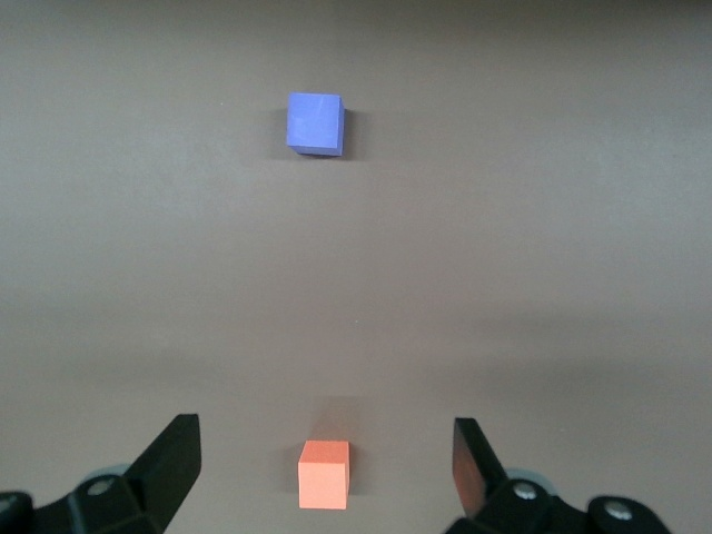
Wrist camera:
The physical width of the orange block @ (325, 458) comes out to 64 millimeters.
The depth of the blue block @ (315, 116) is 491 millimeters.
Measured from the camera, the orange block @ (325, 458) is 562 millimeters away.
